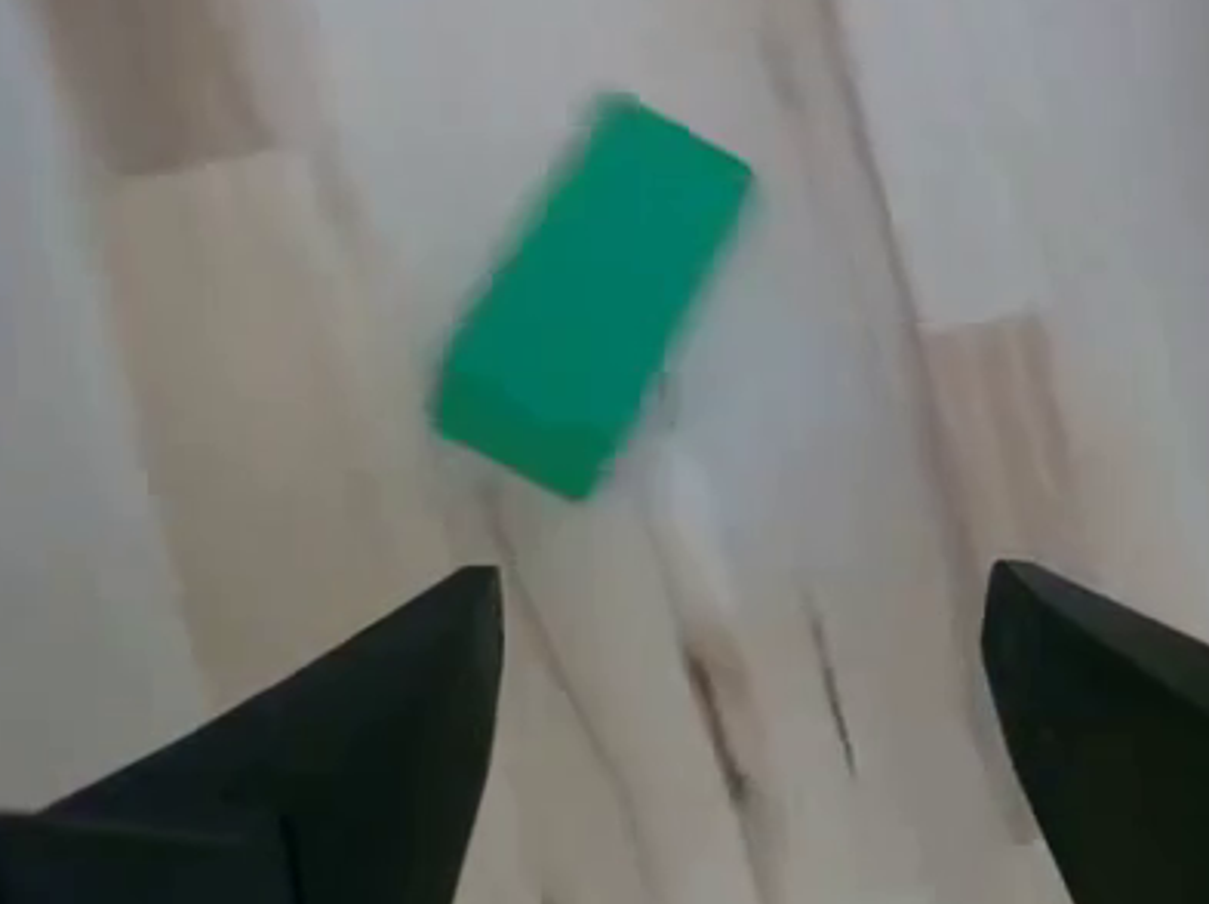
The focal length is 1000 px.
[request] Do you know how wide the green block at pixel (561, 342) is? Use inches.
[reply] 1
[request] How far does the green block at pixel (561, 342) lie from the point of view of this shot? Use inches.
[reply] 6
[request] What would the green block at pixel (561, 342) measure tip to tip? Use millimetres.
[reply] 59
